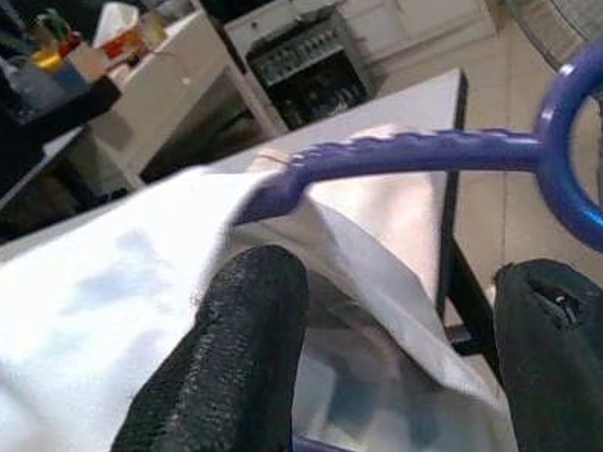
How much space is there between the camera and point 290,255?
0.344 feet

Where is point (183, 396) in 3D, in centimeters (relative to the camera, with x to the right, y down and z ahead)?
(-1.2, 1.7, 6.4)

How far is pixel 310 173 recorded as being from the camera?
0.110m

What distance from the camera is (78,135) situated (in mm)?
1076

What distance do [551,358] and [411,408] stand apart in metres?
0.121

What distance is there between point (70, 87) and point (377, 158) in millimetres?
1173

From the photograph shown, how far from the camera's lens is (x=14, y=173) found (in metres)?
0.986

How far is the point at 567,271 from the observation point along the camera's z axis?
93mm

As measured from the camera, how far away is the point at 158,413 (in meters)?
0.064

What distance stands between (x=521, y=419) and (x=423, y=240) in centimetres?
25.1

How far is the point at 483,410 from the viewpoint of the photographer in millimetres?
184

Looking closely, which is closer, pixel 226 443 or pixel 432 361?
pixel 226 443

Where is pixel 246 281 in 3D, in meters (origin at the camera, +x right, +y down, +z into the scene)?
(-0.008, 0.008, 0.086)

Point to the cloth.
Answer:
[28, 390]

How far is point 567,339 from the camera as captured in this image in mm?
72

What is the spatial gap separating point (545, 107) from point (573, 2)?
20.67 inches
